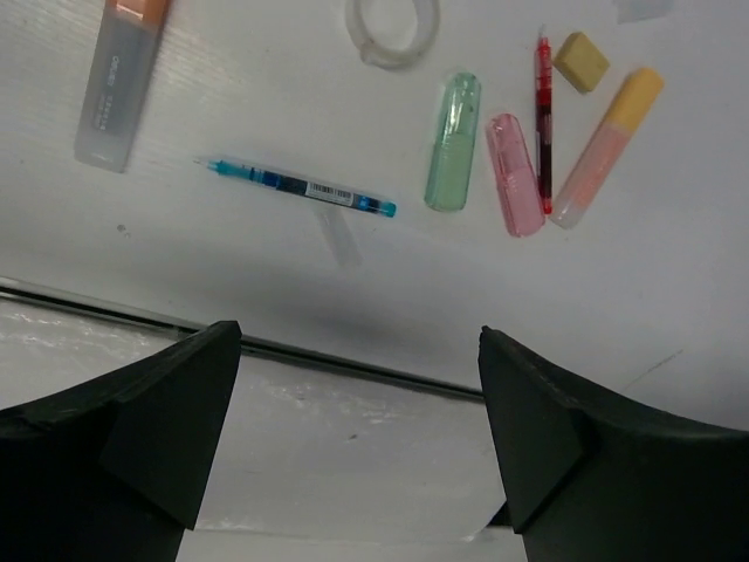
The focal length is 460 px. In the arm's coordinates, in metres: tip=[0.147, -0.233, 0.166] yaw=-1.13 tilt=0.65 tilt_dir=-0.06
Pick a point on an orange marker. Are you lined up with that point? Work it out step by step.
Orange marker: at (116, 77)
Where the gripper would land if lowered straight down: (283, 237)
Gap right in the image ≈ -0.079 m
Gap up in the image ≈ 0.089 m
Image right, in the arm's axes = (cos(yaw), sin(yaw)) = (cos(-1.13), sin(-1.13)) = (0.427, -0.904)
Image up, in the arm's axes = (-sin(yaw), cos(yaw)) = (0.904, 0.427)
Move = gap right × image right + gap up × image up = -0.079 × (0.427, -0.904) + 0.089 × (0.904, 0.427) = (0.047, 0.109) m
Goal = tip + move = (0.147, -0.233) + (0.047, 0.109) = (0.194, -0.124) m
Distance to move = √(0.047² + 0.109²) = 0.119 m
Lined up (within 0.02 m)? 0.119 ≥ 0.02, so no
